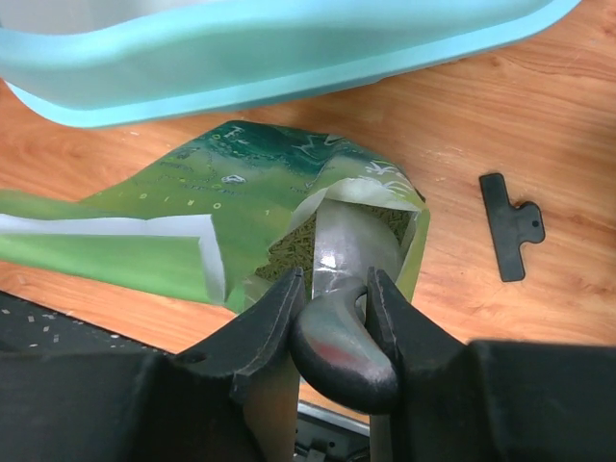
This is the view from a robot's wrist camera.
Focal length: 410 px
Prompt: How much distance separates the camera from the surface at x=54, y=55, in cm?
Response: 25.6 cm

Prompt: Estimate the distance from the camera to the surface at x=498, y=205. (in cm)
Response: 36.4 cm

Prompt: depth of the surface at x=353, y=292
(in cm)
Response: 12.7 cm

